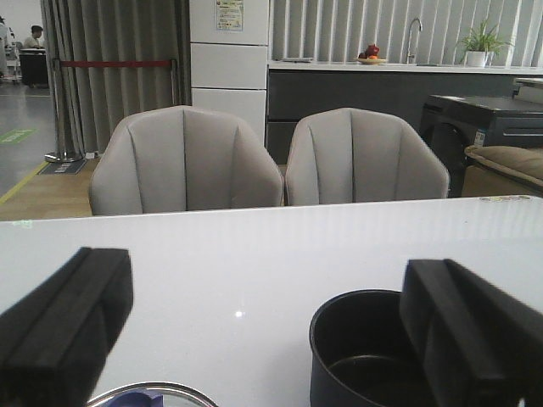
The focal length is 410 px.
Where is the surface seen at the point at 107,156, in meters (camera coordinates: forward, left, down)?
(1.074, 0.423, -0.072)

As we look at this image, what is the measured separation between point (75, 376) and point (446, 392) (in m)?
0.070

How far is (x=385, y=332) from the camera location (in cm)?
48.3

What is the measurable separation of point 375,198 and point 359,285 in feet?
2.231

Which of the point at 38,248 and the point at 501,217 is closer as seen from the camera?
the point at 38,248

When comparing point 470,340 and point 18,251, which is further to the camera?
point 18,251

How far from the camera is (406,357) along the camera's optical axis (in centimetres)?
48.2

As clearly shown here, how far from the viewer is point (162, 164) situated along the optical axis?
1.158 metres

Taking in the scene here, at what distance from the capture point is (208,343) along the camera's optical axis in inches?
20.02

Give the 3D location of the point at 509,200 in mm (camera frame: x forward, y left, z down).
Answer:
(1036, -586, 39)

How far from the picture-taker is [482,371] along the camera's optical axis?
0.234 ft

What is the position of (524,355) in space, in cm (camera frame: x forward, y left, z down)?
(7.1, -4.3, 2.9)

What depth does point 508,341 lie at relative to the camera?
0.245 feet

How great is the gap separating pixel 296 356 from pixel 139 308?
0.229 metres

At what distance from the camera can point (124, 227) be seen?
2.668ft

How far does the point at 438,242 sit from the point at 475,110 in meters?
1.563

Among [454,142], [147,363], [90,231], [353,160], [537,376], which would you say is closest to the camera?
[537,376]

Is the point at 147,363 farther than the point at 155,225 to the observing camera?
No

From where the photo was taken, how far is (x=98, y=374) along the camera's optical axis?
0.088m

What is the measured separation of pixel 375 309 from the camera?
1.561 ft

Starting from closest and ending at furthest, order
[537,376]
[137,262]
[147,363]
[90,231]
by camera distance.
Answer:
1. [537,376]
2. [147,363]
3. [137,262]
4. [90,231]

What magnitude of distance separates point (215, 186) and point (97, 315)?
3.644ft

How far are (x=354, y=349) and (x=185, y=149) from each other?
2.758 feet
